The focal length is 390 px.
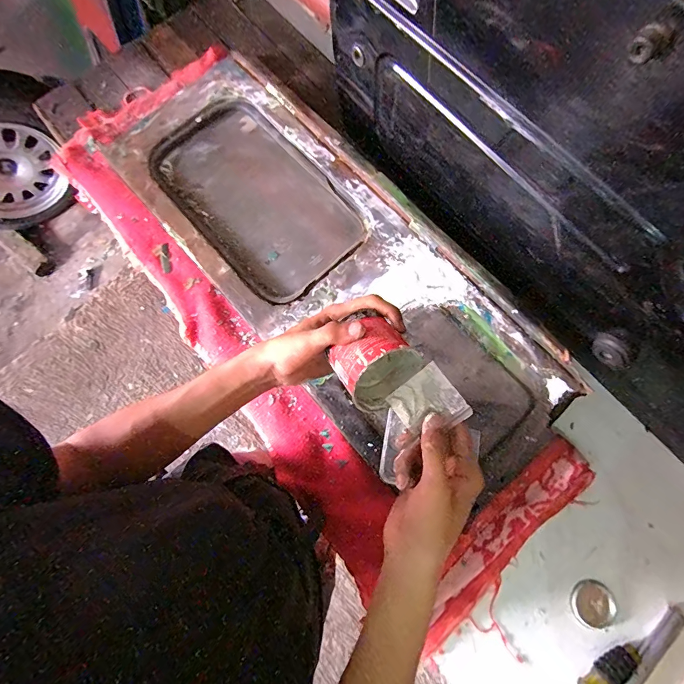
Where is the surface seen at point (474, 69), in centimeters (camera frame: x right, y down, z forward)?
(18.1, -37.2, 52.7)

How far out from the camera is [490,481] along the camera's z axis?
24.57 inches

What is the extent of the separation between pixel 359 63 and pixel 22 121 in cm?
132.4

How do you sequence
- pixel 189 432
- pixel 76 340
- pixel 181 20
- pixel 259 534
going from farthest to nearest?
1. pixel 76 340
2. pixel 181 20
3. pixel 259 534
4. pixel 189 432

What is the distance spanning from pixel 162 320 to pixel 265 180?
2.888 feet

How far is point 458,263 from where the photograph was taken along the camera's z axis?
706mm

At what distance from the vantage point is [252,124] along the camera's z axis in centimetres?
80.2

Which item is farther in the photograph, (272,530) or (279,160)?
(279,160)

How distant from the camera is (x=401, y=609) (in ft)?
1.017

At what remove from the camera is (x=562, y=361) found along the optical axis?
65.1 cm

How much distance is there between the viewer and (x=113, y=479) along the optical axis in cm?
38.9

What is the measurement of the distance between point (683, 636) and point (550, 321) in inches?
21.33

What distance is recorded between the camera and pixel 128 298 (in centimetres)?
147.2

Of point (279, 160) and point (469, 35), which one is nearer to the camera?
point (469, 35)

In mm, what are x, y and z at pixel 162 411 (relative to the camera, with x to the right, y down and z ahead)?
(-181, 70, 390)

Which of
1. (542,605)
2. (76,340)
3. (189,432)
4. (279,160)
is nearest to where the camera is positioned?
(189,432)

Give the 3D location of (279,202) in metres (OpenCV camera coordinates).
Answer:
(-0.127, -0.286, 0.789)

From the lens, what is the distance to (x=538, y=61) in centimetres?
47.9

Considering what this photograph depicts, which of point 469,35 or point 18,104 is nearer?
point 469,35

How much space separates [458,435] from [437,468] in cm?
3.6

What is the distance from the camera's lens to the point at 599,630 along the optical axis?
62.6cm

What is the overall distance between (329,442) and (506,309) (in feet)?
1.300

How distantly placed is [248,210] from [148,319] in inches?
34.94
